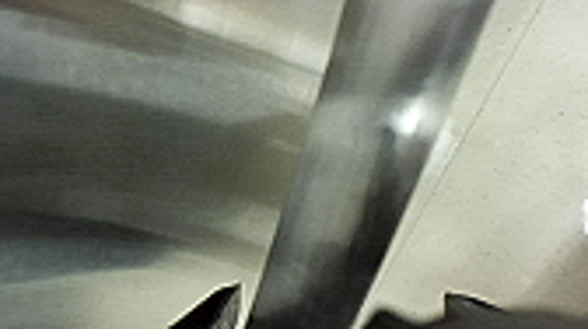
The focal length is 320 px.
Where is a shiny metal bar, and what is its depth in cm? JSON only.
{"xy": [407, 36], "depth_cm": 8.3}
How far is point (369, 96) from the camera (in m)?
0.088
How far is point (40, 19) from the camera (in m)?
0.158
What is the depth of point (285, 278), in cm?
10.3
